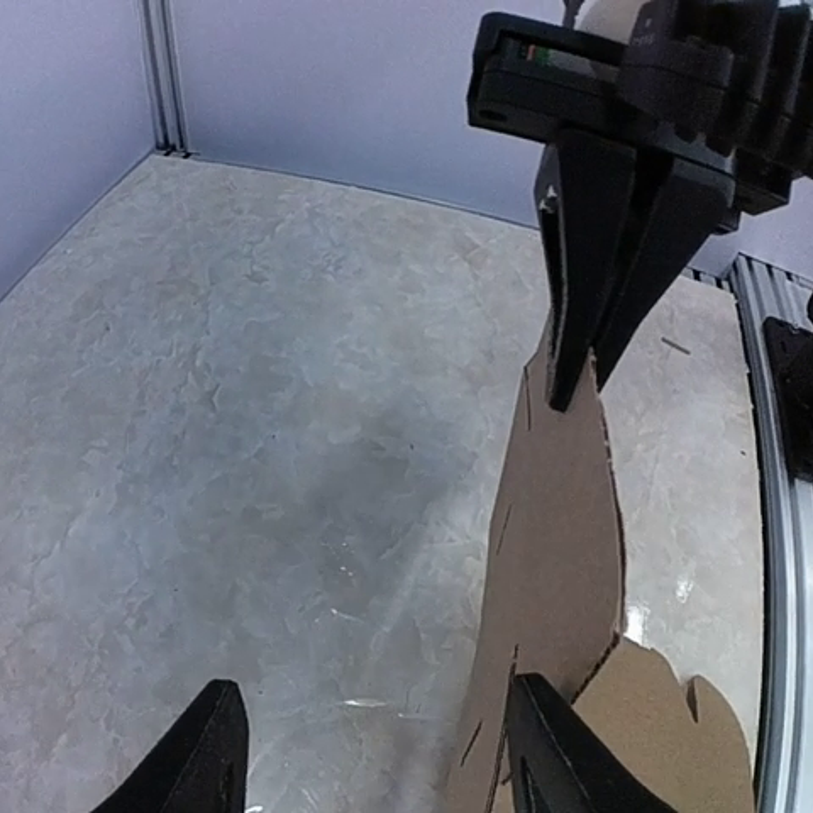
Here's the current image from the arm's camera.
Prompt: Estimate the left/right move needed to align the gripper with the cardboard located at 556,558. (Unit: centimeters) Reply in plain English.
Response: The side offset from the fingertips to the cardboard located at 556,558 works out to 5.1 centimeters right.

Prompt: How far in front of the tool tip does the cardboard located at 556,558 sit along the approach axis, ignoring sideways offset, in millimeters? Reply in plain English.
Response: The gripper's remaining advance to be level with the cardboard located at 556,558 is 60 millimeters.

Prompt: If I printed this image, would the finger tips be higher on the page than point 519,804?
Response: Yes.

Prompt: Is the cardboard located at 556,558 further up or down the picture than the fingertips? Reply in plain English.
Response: The cardboard located at 556,558 is further up in the picture.

